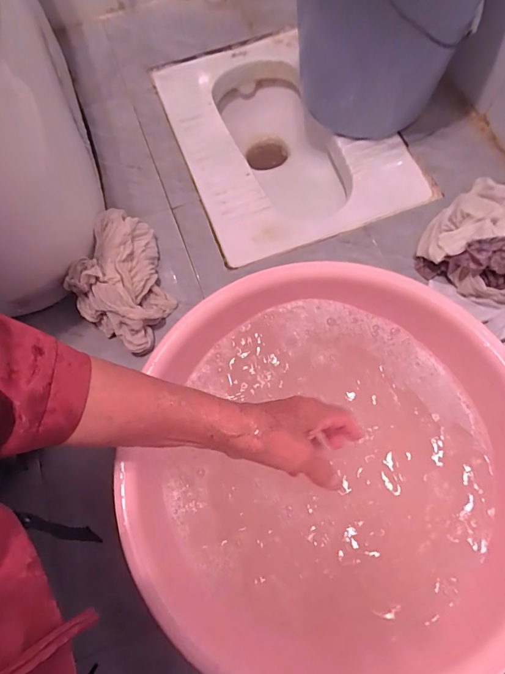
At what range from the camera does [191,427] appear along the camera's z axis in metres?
0.325

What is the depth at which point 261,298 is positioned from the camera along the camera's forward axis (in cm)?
51.1

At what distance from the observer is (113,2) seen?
1.028m

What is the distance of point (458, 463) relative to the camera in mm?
475

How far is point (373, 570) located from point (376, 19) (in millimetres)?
690

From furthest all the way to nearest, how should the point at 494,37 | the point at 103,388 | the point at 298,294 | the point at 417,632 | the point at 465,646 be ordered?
the point at 494,37 → the point at 298,294 → the point at 417,632 → the point at 465,646 → the point at 103,388

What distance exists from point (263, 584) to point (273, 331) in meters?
0.285

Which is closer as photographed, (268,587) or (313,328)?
(268,587)

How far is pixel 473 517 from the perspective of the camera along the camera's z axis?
0.449m

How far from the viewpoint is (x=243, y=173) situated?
30.31 inches

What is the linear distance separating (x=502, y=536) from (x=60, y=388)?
468 mm

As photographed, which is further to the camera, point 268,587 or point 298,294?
point 298,294

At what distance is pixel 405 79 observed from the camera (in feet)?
2.174

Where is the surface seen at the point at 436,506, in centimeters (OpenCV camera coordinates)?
(21.0, 19.2, 46.1)

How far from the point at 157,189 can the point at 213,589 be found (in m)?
0.674

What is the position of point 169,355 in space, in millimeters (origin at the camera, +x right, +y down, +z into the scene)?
(-99, 22, 487)

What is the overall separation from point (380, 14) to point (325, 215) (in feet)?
0.944

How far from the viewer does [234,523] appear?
1.517 ft

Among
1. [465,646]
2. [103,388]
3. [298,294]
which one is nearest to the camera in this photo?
[103,388]

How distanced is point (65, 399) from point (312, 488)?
305mm

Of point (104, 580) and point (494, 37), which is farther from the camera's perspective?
point (494, 37)

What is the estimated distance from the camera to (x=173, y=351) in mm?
487

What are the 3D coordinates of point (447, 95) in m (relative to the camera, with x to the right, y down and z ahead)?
(0.361, -0.448, 0.752)
